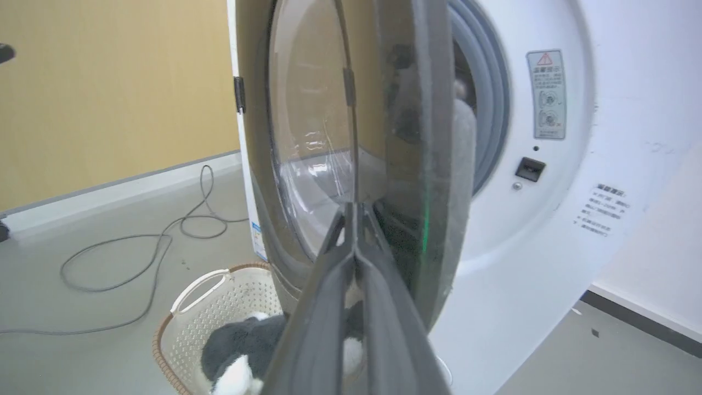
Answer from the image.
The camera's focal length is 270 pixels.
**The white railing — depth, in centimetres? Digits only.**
not in the image

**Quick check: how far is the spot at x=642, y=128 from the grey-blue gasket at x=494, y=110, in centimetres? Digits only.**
11.8

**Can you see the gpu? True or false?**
false

